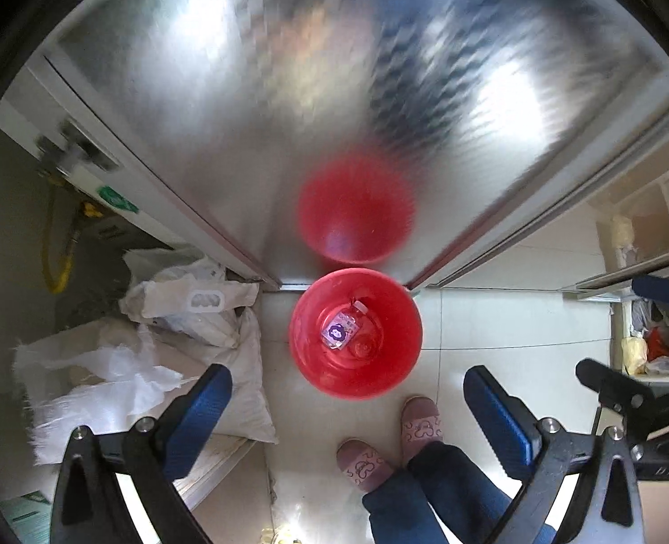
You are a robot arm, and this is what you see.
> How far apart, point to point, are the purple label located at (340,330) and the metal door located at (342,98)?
Approx. 55 centimeters
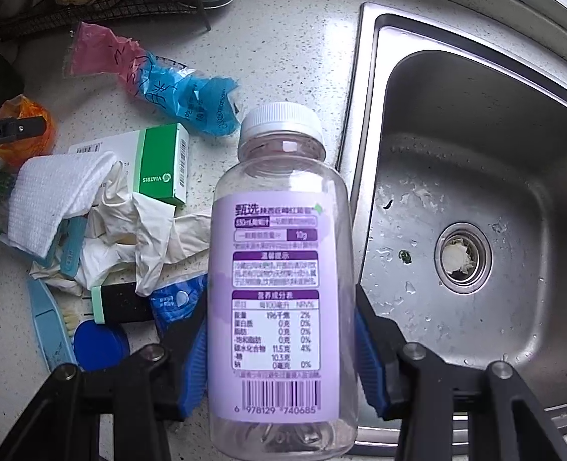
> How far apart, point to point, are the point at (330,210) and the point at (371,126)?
Approx. 16 centimeters
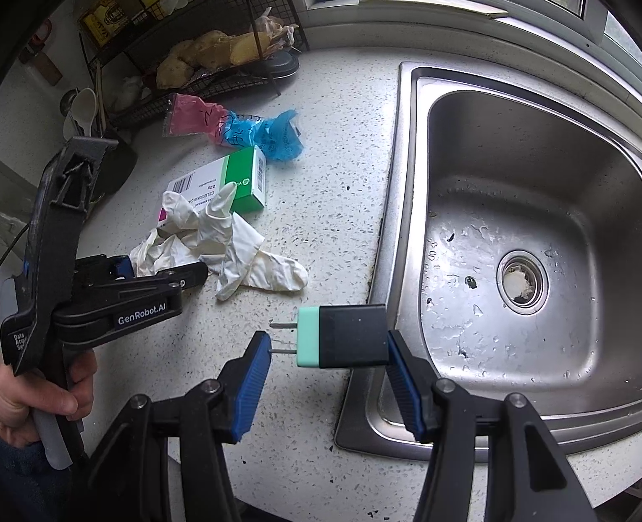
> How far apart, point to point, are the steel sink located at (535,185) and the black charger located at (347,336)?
Approx. 45 centimeters
